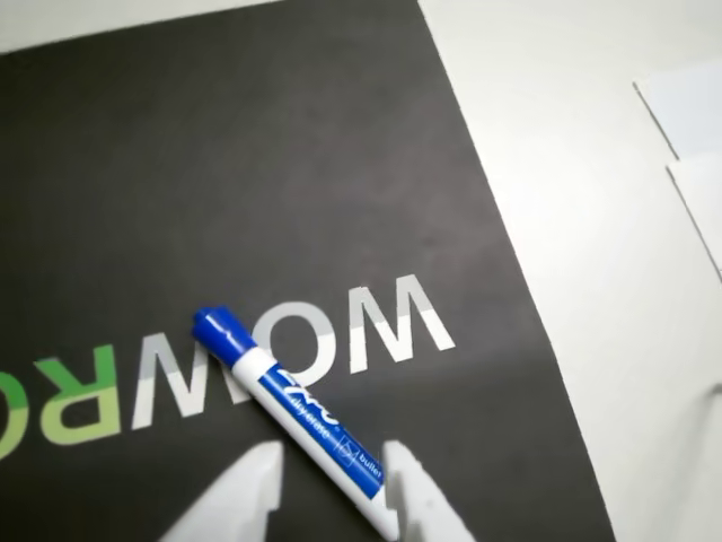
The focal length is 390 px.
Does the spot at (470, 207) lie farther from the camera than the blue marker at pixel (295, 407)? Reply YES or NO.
YES.
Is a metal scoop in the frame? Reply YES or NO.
NO.
